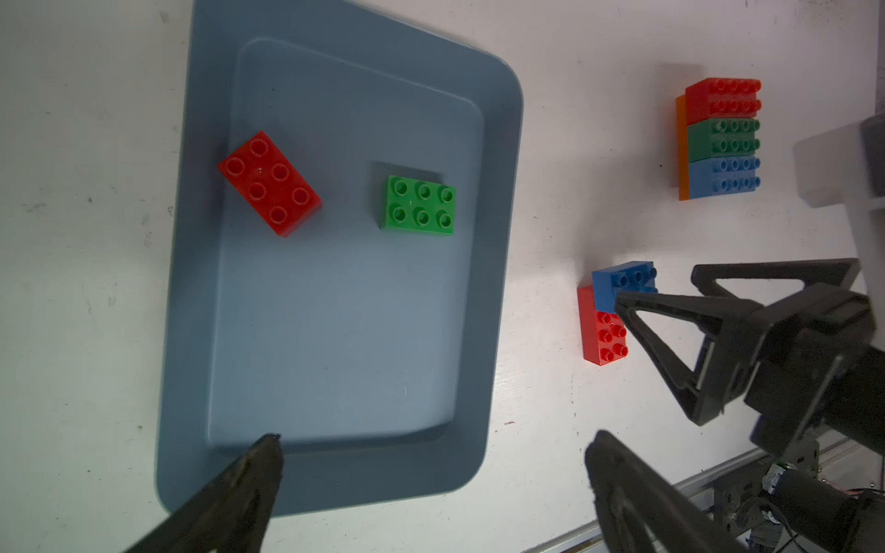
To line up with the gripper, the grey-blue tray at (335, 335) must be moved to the right in this image.
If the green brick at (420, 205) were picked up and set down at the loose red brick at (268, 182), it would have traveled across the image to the left.
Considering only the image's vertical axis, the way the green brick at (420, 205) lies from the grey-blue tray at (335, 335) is up.
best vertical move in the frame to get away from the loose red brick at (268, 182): down
